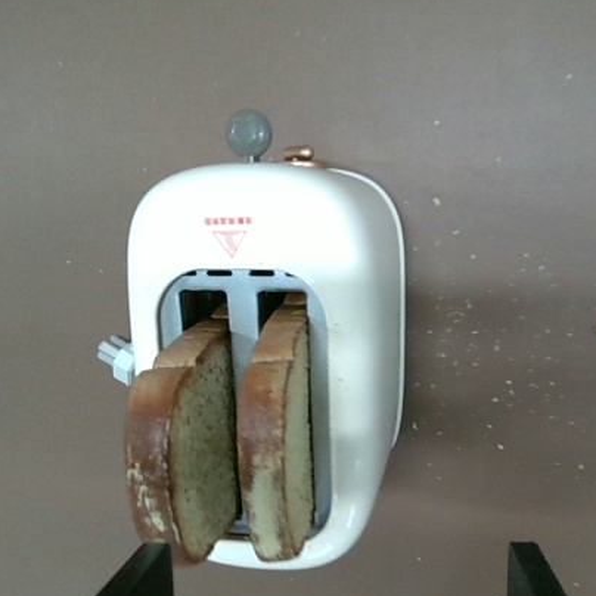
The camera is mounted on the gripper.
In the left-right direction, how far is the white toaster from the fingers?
6.0 centimetres left
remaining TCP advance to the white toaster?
12.1 centimetres
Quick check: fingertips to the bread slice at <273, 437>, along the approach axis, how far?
6.6 centimetres
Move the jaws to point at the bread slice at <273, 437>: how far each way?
3.1 centimetres left; 1.7 centimetres up
